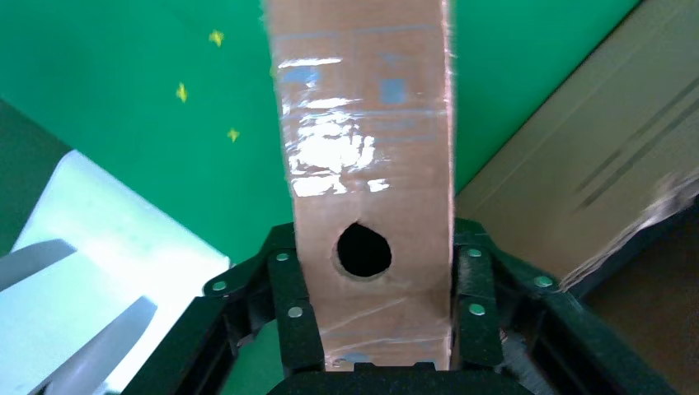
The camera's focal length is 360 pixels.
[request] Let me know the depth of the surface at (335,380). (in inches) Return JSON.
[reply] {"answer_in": 2.9}
